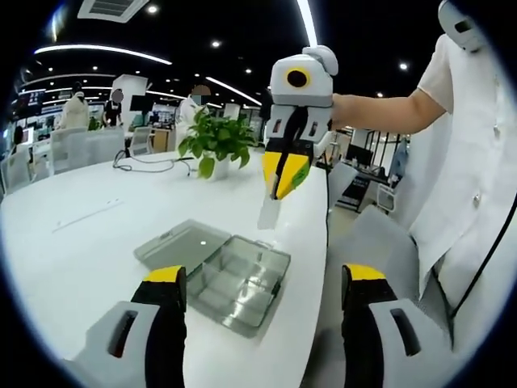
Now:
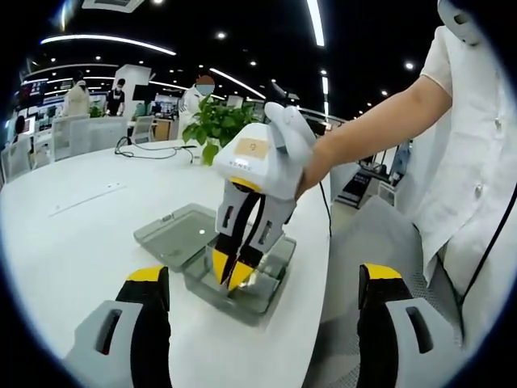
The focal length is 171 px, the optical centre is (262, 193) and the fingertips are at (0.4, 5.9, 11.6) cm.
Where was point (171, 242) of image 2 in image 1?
[170, 259]
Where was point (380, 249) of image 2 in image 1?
[374, 261]
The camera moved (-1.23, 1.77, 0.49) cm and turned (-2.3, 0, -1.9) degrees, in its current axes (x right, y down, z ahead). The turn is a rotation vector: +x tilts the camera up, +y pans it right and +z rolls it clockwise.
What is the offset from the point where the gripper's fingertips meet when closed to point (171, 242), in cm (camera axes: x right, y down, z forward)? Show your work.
Same point in image 1: (170, 259)
Lens distortion: too large to triangulate
Depth by eye ≈ 23.4 cm
Right of the camera ≈ -14.3 cm
Down from the camera ≈ 7.9 cm
Offset = (right, down, depth) − fingertips = (-14.3, 7.9, 23.4) − (0.4, 5.9, 11.6) = (-14.7, 2.0, 11.8) cm
Between the fingers? no
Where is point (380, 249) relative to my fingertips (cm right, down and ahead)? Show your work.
Same point in image 1: (374, 261)
Lens distortion: too large to triangulate
Depth by eye ≈ 23.1 cm
Right of the camera ≈ 20.4 cm
Down from the camera ≈ 9.7 cm
Offset = (right, down, depth) − fingertips = (20.4, 9.7, 23.1) − (0.4, 5.9, 11.6) = (20.0, 3.8, 11.5) cm
Between the fingers? no
